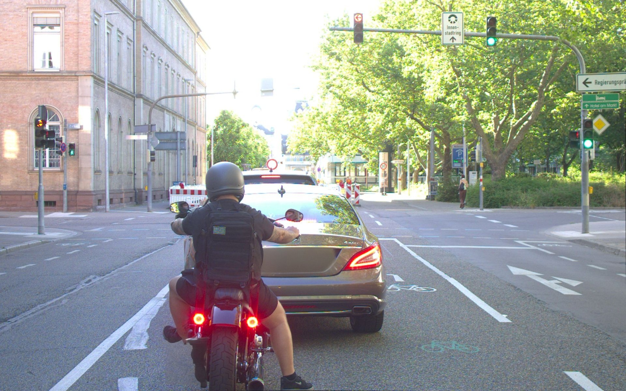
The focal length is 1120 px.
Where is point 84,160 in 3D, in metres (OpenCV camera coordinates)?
(-9.81, -1.34, 48.44)

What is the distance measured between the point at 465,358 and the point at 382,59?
62266 millimetres

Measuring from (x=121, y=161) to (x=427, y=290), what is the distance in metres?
40.4

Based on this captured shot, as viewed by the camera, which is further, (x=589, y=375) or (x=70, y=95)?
(x=70, y=95)

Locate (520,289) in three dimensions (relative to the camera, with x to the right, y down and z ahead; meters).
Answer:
(2.90, 1.34, 15.47)

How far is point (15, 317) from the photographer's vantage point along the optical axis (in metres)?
12.5

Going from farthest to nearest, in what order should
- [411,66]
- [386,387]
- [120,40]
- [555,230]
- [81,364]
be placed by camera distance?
[411,66]
[120,40]
[555,230]
[81,364]
[386,387]

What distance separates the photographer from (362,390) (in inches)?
316

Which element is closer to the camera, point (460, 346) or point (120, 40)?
point (460, 346)

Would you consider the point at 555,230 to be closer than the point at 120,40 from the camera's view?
Yes

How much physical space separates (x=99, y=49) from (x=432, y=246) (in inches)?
1074

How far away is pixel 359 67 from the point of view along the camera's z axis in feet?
255

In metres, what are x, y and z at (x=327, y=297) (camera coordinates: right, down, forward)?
(0.14, 0.91, 9.61)

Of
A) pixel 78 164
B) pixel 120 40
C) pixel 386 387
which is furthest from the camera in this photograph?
pixel 120 40

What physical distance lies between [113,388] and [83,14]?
42059mm

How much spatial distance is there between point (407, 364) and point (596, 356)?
1789 mm

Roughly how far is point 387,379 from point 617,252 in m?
17.0

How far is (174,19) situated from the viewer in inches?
2810

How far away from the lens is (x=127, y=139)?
181 ft

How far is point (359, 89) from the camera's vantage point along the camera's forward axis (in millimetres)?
76896

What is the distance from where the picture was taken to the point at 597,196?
50.3 metres

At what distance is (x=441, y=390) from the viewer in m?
8.07

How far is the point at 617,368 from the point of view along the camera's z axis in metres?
9.11
